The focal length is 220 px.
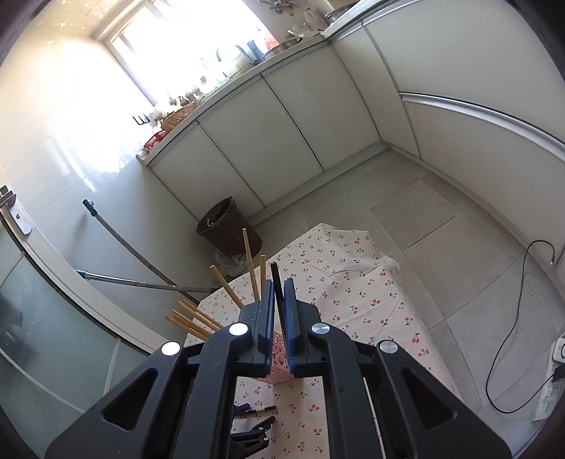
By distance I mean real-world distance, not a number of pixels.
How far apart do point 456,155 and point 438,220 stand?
24.8 centimetres

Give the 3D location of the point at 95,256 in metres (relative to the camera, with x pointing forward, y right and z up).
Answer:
(0.564, -0.646, -0.083)

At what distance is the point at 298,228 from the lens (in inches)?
44.45

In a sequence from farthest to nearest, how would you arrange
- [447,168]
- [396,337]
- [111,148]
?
[111,148], [447,168], [396,337]

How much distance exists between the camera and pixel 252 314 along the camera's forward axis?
9.3cm

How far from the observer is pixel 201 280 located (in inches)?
41.74

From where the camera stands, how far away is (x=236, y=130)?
1018 millimetres

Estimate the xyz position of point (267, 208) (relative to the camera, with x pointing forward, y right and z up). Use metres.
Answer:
(1.310, -0.070, 0.153)

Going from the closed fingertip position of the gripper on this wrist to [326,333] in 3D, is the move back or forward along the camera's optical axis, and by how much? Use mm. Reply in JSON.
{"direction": "back", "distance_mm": 53}

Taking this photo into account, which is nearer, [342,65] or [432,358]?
[432,358]

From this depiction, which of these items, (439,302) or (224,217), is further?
(224,217)

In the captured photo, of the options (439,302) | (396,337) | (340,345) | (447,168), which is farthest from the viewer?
(447,168)

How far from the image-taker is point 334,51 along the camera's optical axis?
0.79m

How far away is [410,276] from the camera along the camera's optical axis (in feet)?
1.94

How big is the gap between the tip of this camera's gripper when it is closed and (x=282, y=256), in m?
0.46

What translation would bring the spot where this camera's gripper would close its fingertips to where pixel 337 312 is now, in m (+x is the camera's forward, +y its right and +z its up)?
(0.255, 0.111, -0.114)

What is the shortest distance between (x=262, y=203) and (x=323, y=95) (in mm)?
716

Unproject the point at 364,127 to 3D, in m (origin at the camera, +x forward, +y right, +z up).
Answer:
(1.047, 0.477, 0.593)

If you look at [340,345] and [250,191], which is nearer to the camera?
[340,345]

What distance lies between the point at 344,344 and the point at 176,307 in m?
0.92

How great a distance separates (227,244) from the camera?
108.4 centimetres

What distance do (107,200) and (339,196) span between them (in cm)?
113.4

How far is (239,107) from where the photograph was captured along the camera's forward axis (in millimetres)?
949

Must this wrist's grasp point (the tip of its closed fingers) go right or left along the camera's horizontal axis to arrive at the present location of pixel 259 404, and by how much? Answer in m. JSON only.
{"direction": "left", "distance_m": 0.038}

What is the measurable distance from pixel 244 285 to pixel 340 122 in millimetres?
959

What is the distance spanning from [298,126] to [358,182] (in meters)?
0.44

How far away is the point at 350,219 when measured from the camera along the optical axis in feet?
3.10
